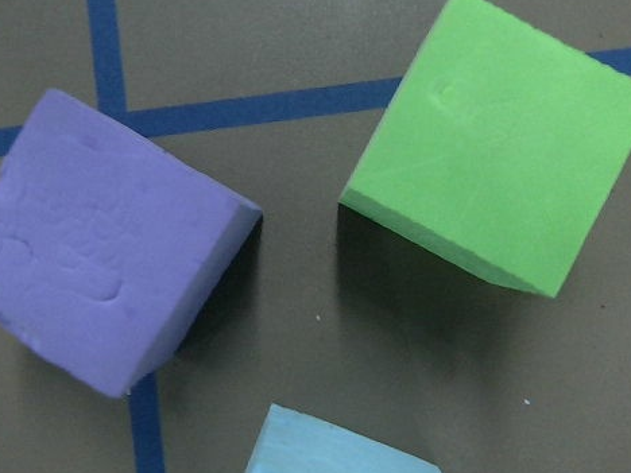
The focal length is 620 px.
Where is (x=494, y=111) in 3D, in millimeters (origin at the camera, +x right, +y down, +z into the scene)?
(46, -32, 157)

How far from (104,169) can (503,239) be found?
0.340 feet

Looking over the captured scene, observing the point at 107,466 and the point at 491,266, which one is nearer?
the point at 491,266

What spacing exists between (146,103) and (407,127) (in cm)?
10.5

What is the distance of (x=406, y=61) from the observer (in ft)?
0.715

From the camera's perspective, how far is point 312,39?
21.8 centimetres

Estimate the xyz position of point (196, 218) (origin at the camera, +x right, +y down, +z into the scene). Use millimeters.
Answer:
(-31, -5, 160)

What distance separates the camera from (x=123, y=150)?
0.528 feet

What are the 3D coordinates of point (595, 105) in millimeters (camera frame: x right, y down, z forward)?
(72, -34, 157)

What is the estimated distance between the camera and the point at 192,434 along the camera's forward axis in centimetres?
21.7

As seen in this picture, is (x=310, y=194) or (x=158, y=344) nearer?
(x=158, y=344)

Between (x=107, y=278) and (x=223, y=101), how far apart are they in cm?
8.5

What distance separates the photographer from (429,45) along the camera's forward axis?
0.518 feet

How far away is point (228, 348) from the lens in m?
0.217

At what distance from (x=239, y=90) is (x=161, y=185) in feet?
0.231

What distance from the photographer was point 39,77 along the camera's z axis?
21.9cm

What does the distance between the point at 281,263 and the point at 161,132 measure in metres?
0.062

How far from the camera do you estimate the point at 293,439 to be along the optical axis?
18.7cm

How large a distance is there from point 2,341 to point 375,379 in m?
0.130

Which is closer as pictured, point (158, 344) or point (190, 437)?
point (158, 344)

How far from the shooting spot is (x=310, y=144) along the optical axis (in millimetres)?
218
